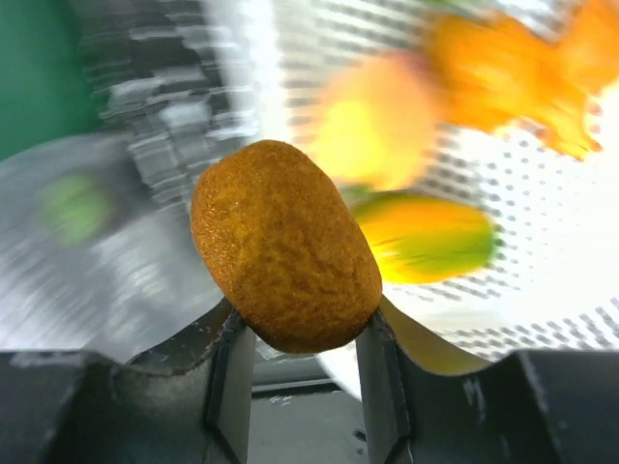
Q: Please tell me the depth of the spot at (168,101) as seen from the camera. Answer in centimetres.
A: 30.8
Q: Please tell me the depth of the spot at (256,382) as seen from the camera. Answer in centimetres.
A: 11.3
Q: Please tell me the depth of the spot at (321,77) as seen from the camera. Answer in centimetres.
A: 26.8
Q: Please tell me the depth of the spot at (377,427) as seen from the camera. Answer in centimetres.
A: 9.0
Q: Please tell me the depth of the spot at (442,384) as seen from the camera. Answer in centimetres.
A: 4.7
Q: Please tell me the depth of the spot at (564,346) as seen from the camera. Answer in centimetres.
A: 27.0
